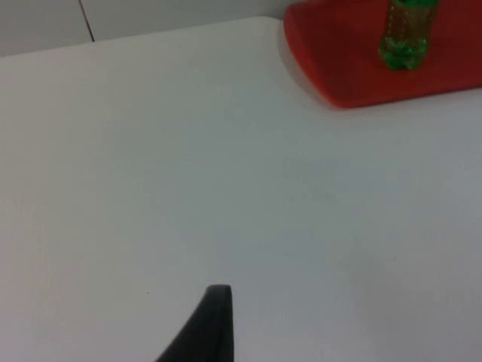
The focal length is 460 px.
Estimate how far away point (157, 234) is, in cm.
48.8
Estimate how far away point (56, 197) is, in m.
0.53
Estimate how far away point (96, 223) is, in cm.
50.0
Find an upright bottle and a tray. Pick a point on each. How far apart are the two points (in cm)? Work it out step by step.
Upright bottle: at (406, 38), depth: about 60.4 cm
Tray: at (354, 68), depth: about 65.0 cm
Difference across the image: about 6.1 cm
Depth difference = 65.0 - 60.4 = 4.6 cm
Total distance = sqrt(difference across the image^2 + depth difference^2) = sqrt(6.1^2 + 4.6^2) = 7.6 cm
